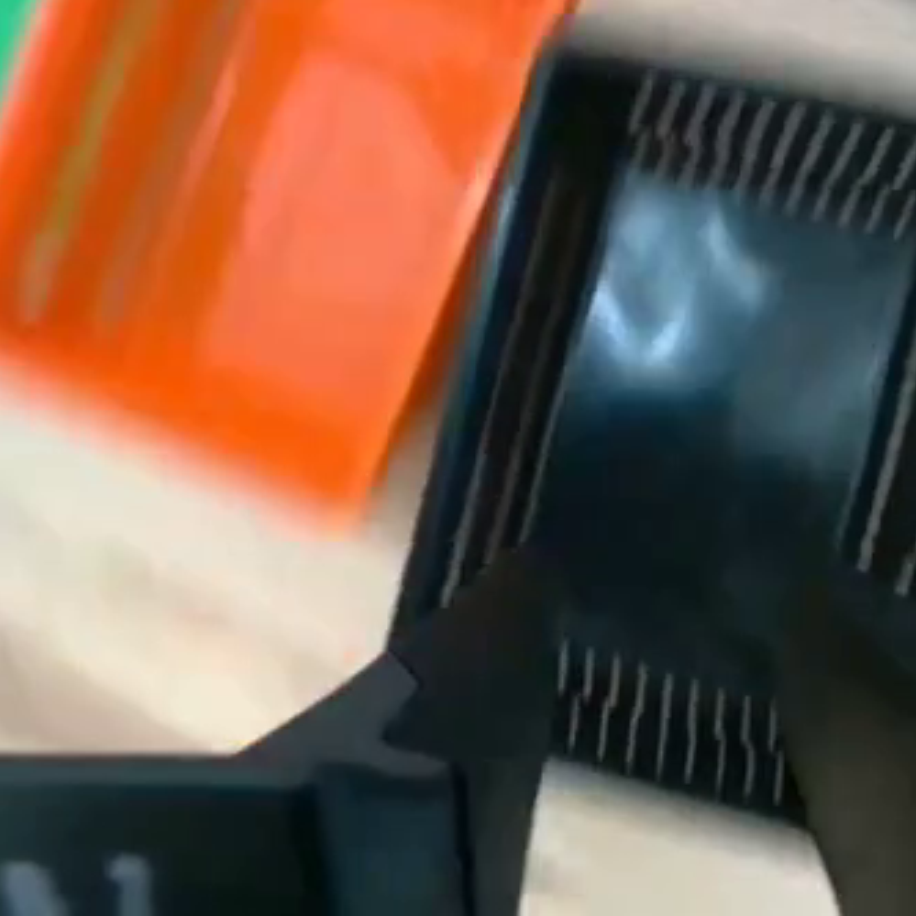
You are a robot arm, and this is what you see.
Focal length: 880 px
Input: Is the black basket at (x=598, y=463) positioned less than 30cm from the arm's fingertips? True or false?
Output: True.
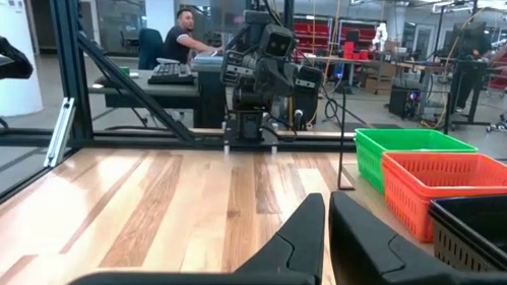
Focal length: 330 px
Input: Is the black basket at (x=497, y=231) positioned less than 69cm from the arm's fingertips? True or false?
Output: True.
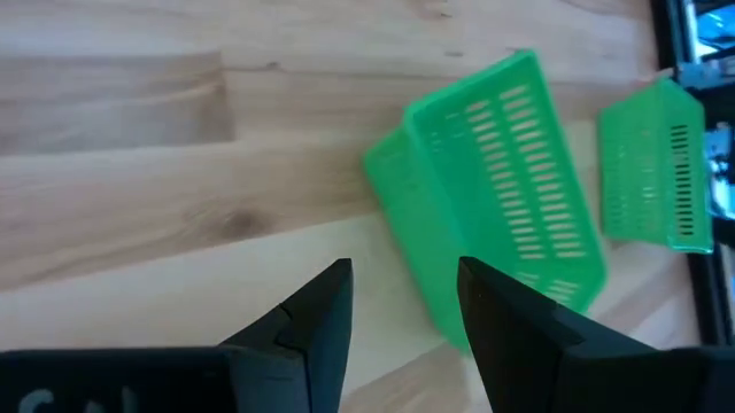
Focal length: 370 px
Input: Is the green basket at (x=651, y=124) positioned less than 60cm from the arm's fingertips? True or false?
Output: True.
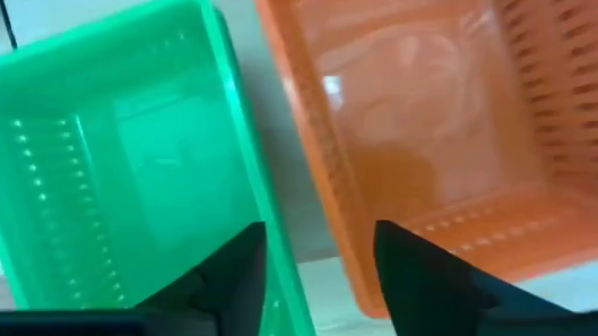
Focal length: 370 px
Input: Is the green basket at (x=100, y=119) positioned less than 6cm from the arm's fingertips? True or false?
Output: False.
